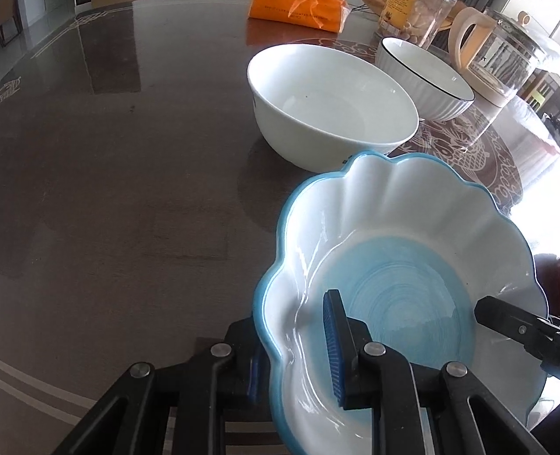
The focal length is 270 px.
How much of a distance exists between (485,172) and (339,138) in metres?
0.232

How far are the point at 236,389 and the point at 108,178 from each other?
0.158m

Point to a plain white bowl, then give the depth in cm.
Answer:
(329, 104), 18.4 cm

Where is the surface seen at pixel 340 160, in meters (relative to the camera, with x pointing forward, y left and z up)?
(0.140, -0.032, 0.036)

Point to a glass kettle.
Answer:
[500,56]

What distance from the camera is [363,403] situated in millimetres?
62

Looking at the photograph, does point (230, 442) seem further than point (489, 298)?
No

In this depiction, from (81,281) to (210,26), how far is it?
0.354 m

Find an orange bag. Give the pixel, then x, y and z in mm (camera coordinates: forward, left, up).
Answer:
(299, 6), at (301, -22, 328)

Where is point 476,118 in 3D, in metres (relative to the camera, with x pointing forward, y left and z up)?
(0.304, -0.295, 0.169)

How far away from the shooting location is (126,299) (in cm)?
12.3

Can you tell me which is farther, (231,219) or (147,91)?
(147,91)

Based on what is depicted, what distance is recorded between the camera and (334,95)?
0.607 ft

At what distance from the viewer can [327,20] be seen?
31.8cm

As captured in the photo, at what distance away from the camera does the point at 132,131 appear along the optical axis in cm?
17.7

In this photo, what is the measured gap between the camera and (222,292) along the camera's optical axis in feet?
0.443

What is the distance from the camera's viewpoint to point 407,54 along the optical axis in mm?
236

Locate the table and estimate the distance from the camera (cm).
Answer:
(97, 148), 16.5 cm

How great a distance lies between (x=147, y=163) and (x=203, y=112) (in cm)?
6.4

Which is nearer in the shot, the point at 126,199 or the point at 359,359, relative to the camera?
the point at 359,359

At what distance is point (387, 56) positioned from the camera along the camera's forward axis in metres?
0.197
